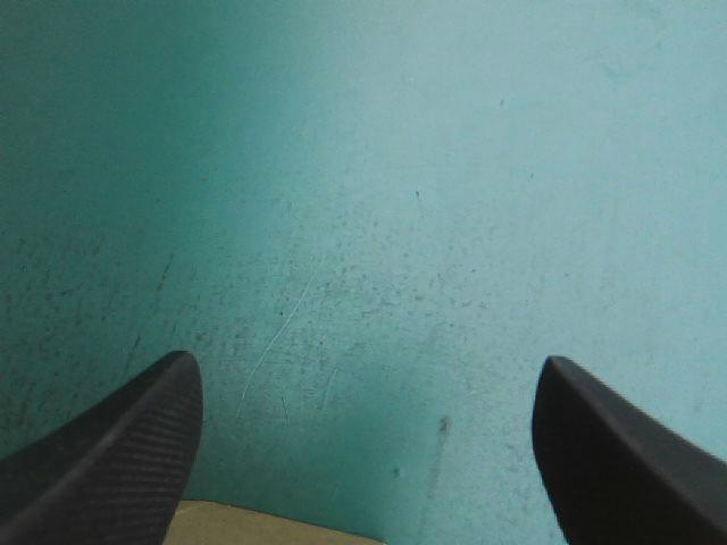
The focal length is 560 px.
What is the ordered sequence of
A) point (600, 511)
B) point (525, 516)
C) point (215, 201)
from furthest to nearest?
point (215, 201) > point (525, 516) > point (600, 511)

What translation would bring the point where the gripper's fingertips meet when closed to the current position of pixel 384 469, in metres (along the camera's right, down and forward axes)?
(0.012, 0.099, 0.208)

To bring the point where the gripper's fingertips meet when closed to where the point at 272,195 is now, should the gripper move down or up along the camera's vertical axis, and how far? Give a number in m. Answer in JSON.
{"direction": "up", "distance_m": 0.066}

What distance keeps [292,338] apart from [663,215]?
0.251 m

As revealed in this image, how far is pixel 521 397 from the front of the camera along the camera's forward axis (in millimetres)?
338

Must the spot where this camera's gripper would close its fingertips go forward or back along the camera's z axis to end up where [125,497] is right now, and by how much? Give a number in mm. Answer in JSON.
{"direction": "back", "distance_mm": 34}

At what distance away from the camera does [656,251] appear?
0.359 meters

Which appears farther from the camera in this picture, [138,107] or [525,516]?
[138,107]

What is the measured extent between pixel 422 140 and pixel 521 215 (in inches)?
3.29

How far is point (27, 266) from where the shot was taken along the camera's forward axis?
36.6cm

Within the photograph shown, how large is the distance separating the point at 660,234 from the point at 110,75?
388 millimetres

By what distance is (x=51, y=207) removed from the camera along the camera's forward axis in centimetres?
37.6

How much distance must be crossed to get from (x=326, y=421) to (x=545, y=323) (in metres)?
0.147

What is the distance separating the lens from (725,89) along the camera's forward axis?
0.387m

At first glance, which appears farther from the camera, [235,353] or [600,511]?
[235,353]

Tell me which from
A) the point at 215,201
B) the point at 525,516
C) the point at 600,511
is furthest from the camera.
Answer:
the point at 215,201

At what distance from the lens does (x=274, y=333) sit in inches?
13.84

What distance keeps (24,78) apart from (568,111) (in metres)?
0.381

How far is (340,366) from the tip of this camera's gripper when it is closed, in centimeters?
22.8

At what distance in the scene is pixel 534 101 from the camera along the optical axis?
38.8cm

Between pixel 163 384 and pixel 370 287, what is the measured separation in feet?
0.851

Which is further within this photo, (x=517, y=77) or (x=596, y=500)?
(x=517, y=77)

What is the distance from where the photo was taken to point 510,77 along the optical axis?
0.394 m

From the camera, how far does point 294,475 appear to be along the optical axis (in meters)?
0.331

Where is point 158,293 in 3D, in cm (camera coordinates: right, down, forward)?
(-13.0, 3.0, 36.0)

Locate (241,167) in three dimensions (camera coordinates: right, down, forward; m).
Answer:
(-0.082, -0.053, 0.381)

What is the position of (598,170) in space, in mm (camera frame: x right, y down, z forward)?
(156, -50, 374)
